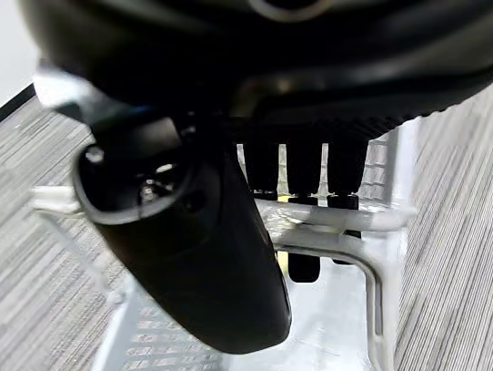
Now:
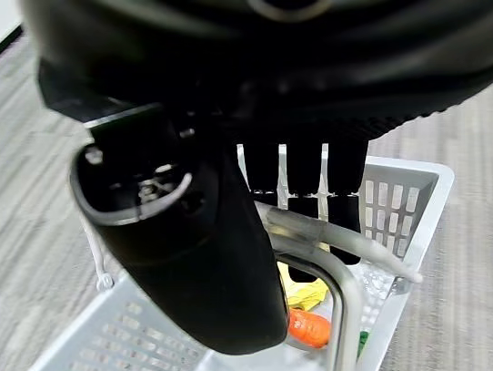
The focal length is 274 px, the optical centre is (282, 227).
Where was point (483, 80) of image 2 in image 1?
on the gripper
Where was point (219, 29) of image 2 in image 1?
on the gripper
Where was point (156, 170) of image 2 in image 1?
on the gripper
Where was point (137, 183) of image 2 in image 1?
on the gripper
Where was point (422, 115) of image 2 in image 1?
on the gripper
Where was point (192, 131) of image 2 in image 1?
on the gripper
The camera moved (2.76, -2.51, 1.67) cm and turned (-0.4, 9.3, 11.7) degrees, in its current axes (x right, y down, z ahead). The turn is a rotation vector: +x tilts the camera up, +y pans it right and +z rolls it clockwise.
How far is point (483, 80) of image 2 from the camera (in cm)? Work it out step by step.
Same point in image 1: it moves with the camera, so can't triangulate
Depth by eye ≈ 5.5 cm
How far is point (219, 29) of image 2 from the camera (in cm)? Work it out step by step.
Same point in image 1: it moves with the camera, so can't triangulate
Depth by eye ≈ 4.2 cm
